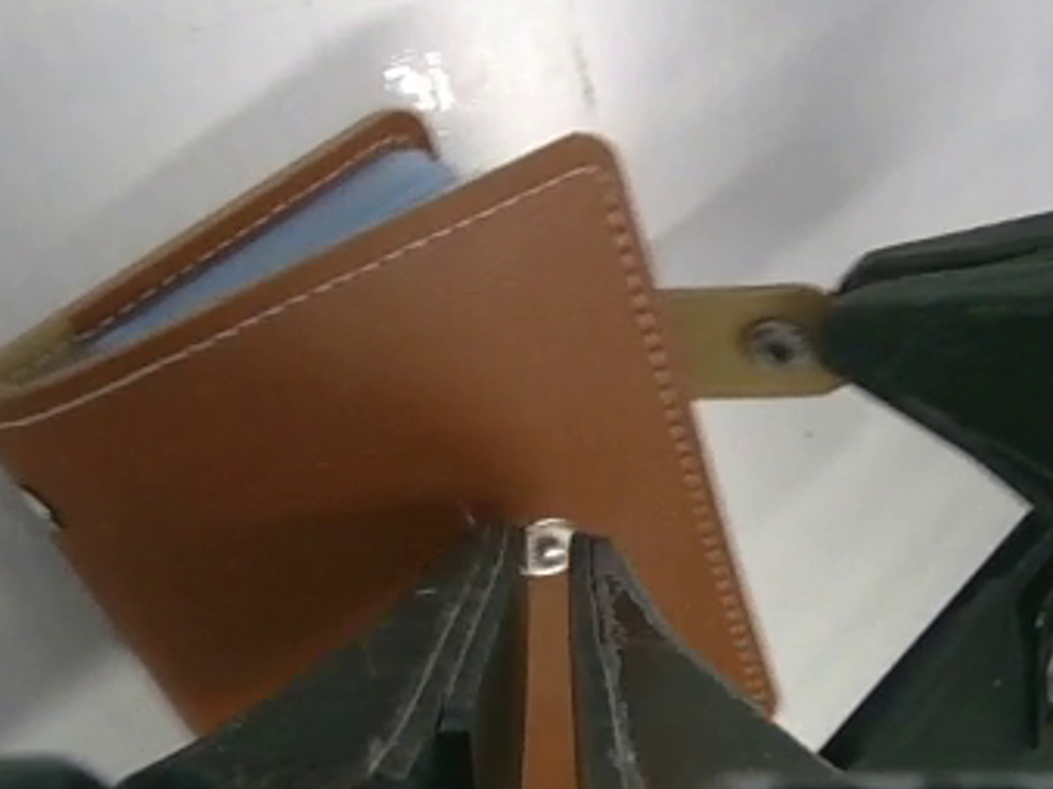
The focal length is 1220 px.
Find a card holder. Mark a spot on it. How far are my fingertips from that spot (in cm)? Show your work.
Where the fingertips would meet: pixel (526, 530), depth ≈ 15.0 cm
Card holder: pixel (383, 355), depth ≈ 15.0 cm
Ahead = object depth − fingertip depth = 15.0 − 15.0 = 0.0 cm
Right of the fingertips ≈ -1.8 cm
Down from the fingertips ≈ -2.2 cm
Distance = √(ahead² + right² + down²) = √(0.0² + (-1.8)² + (-2.2)²) = 2.8 cm
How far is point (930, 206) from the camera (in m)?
0.292
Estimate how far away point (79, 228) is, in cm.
14.5
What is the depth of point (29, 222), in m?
0.141
